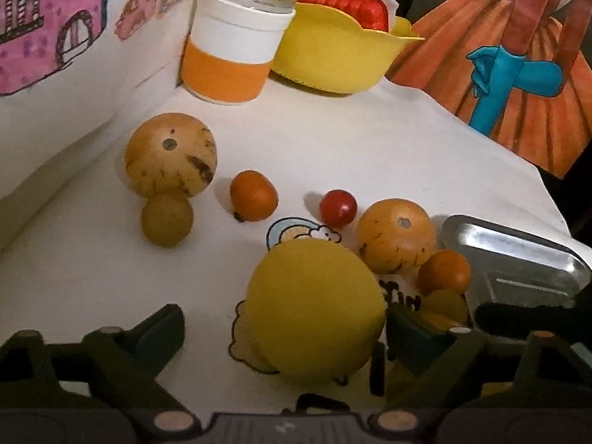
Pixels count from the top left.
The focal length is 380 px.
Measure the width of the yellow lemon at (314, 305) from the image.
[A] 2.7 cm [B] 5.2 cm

B

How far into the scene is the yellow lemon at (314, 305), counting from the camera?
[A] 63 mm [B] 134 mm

B

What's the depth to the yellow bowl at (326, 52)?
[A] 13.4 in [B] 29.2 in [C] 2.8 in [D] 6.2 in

A

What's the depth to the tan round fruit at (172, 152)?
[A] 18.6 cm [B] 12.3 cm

A

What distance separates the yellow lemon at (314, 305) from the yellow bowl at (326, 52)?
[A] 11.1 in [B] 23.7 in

A

